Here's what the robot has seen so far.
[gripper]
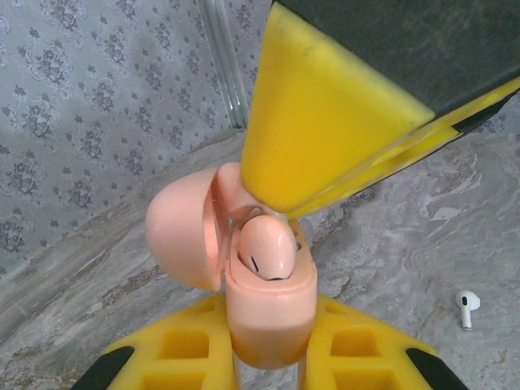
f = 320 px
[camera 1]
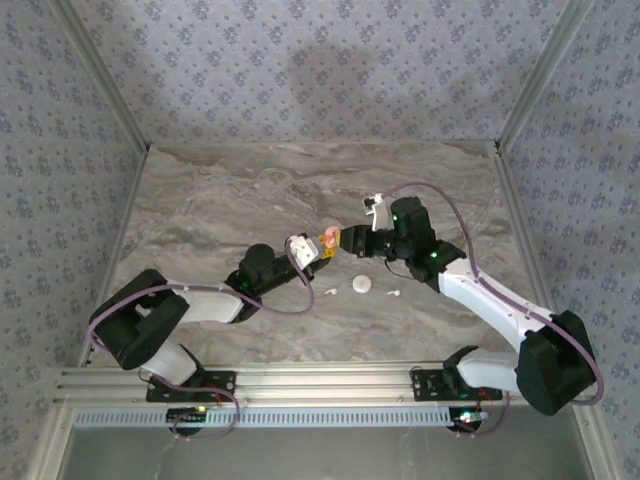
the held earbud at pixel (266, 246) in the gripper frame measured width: 0.013 meters
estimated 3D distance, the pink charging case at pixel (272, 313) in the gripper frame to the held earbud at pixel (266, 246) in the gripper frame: 0.013 meters
